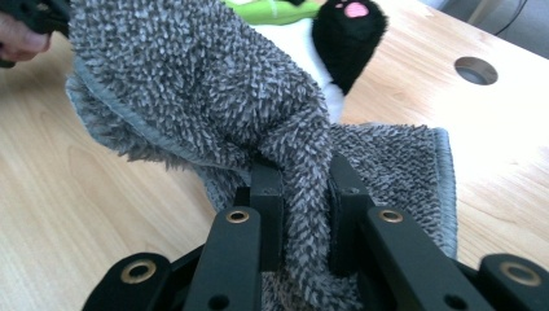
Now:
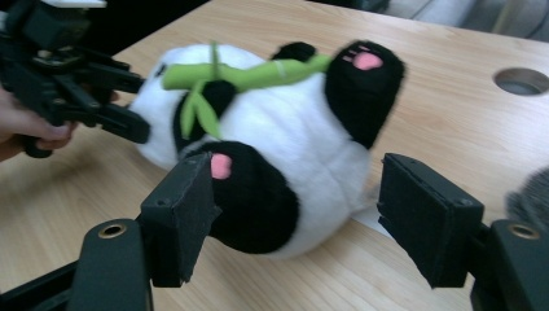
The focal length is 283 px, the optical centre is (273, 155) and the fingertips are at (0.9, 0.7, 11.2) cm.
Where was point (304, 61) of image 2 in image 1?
[297, 4]
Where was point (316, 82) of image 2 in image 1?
[305, 26]
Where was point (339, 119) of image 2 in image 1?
[324, 62]
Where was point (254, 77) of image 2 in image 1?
[248, 11]
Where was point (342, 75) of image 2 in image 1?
[333, 20]
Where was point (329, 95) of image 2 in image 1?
[316, 39]
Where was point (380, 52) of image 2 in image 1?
[367, 2]
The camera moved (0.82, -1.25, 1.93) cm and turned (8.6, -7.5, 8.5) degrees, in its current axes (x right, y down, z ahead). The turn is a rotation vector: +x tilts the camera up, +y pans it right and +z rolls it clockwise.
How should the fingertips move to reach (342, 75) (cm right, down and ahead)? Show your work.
In image 1: (333, 20)
Lens distortion: small, but there's too little parallax to triangulate reliably
Depth by eye ≈ 16.4 cm
Right of the camera = (x − centre x) × depth ÷ focal length = (342 − 273) × 16.4 ÷ 283 = 4.0 cm
Down from the camera = (y − centre y) × depth ÷ focal length = (75 − 155) × 16.4 ÷ 283 = -4.6 cm
From the fingertips = (right, down, depth) − fingertips = (4.0, -4.6, 16.4) − (0.9, 0.7, 11.2) = (3.1, -5.3, 5.2) cm
Would the fingertips close on that exact spot? no
